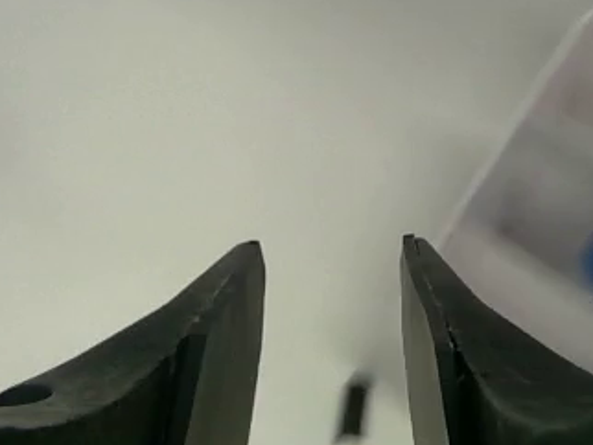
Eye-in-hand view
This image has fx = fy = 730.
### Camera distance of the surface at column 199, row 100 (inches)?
Around 17.9 inches

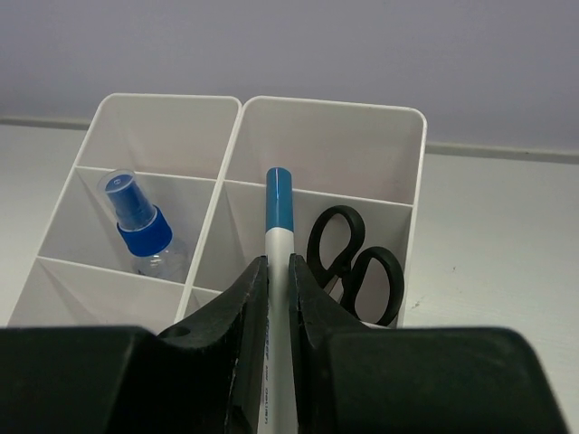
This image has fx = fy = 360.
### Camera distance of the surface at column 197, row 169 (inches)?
Around 9.7 inches

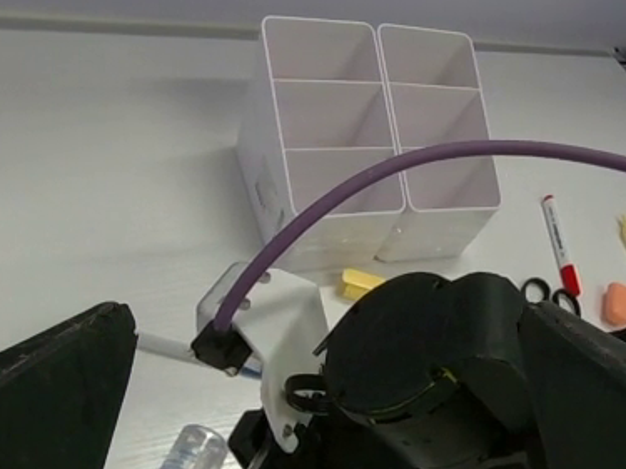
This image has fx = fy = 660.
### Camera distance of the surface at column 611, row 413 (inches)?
Around 3.8 inches

